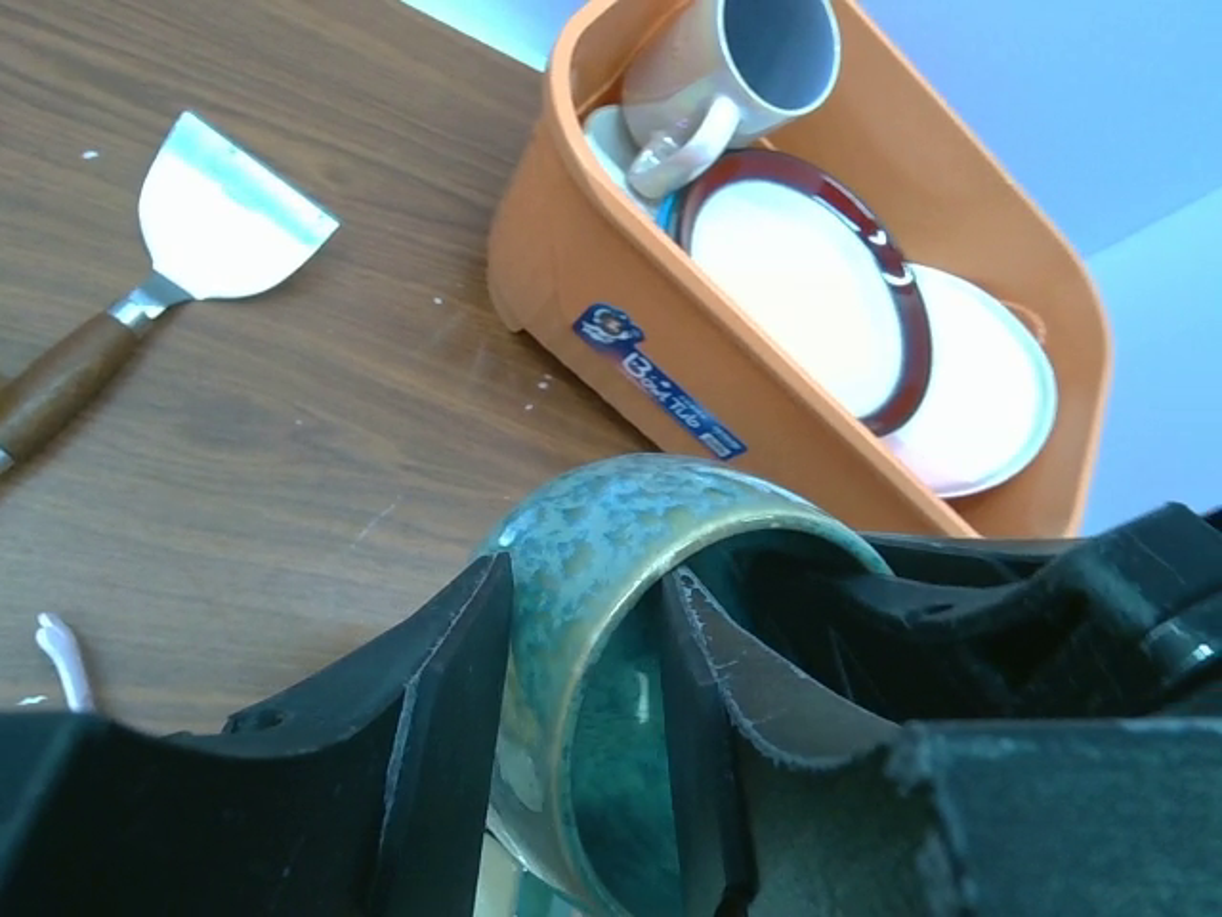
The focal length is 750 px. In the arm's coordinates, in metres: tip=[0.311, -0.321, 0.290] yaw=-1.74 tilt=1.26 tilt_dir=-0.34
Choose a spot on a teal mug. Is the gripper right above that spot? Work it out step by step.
Teal mug: pixel (575, 554)
Going straight down, the gripper lands at: (582, 587)
Gap right in the picture ≈ -0.002 m
Gap up in the picture ≈ 0.006 m
Picture right, in the arm's axes = (cos(yaw), sin(yaw)) = (cos(-1.74), sin(-1.74)) = (-0.168, -0.986)
Picture up, in the arm's axes = (-sin(yaw), cos(yaw)) = (0.986, -0.168)
Move = gap right × picture right + gap up × picture up = -0.002 × (-0.168, -0.986) + 0.006 × (0.986, -0.168) = (0.006, 0.001) m
New position = tip + move = (0.311, -0.321) + (0.006, 0.001) = (0.317, -0.320) m
Distance to move = √(0.006² + 0.001²) = 0.006 m
Lined up (within 0.02 m)? 0.006 < 0.02, so yes
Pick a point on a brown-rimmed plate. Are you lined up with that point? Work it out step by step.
Brown-rimmed plate: pixel (802, 287)
Going straight down, the gripper lands at: (582, 587)
Gap right in the picture ≈ 0.231 m
Gap up in the picture ≈ 0.250 m
Picture right, in the arm's axes = (cos(yaw), sin(yaw)) = (cos(-1.74), sin(-1.74)) = (-0.168, -0.986)
Picture up, in the arm's axes = (-sin(yaw), cos(yaw)) = (0.986, -0.168)
Move = gap right × picture right + gap up × picture up = 0.231 × (-0.168, -0.986) + 0.250 × (0.986, -0.168) = (0.208, -0.270) m
New position = tip + move = (0.311, -0.321) + (0.208, -0.270) = (0.519, -0.591) m
Distance to move = √(0.208² + (-0.270)²) = 0.341 m
Lined up (within 0.02 m)? 0.341 ≥ 0.02, so no
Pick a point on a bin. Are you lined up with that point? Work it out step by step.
Bin: pixel (631, 268)
Going straight down, the gripper lands at: (582, 587)
Gap right in the picture ≈ 0.082 m
Gap up in the picture ≈ 0.185 m
Picture right, in the arm's axes = (cos(yaw), sin(yaw)) = (cos(-1.74), sin(-1.74)) = (-0.168, -0.986)
Picture up, in the arm's axes = (-sin(yaw), cos(yaw)) = (0.986, -0.168)
Move = gap right × picture right + gap up × picture up = 0.082 × (-0.168, -0.986) + 0.185 × (0.986, -0.168) = (0.169, -0.112) m
New position = tip + move = (0.311, -0.321) + (0.169, -0.112) = (0.480, -0.433) m
Distance to move = √(0.169² + (-0.112)²) = 0.203 m
Lined up (within 0.02 m)? 0.203 ≥ 0.02, so no
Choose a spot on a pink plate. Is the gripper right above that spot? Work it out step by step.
Pink plate: pixel (984, 392)
Going straight down, the gripper lands at: (582, 587)
Gap right in the picture ≈ 0.368 m
Gap up in the picture ≈ 0.198 m
Picture right, in the arm's axes = (cos(yaw), sin(yaw)) = (cos(-1.74), sin(-1.74)) = (-0.168, -0.986)
Picture up, in the arm's axes = (-sin(yaw), cos(yaw)) = (0.986, -0.168)
Move = gap right × picture right + gap up × picture up = 0.368 × (-0.168, -0.986) + 0.198 × (0.986, -0.168) = (0.133, -0.396) m
New position = tip + move = (0.311, -0.321) + (0.133, -0.396) = (0.444, -0.717) m
Distance to move = √(0.133² + (-0.396)²) = 0.418 m
Lined up (within 0.02 m)? 0.418 ≥ 0.02, so no
